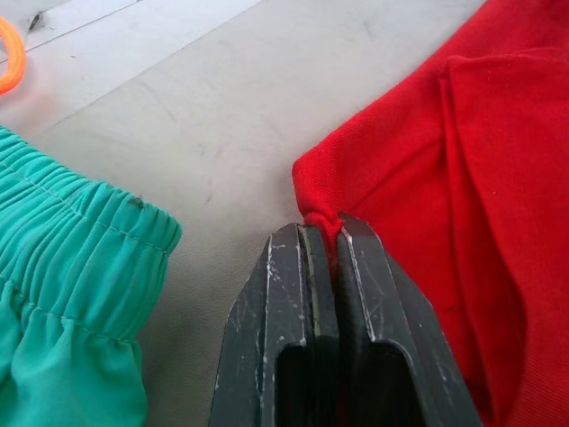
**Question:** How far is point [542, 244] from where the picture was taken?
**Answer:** ~10 cm

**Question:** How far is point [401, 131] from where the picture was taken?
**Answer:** ~11 cm

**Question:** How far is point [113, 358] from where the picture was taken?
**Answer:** ~7 cm

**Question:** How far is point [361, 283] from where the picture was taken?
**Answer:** ~6 cm

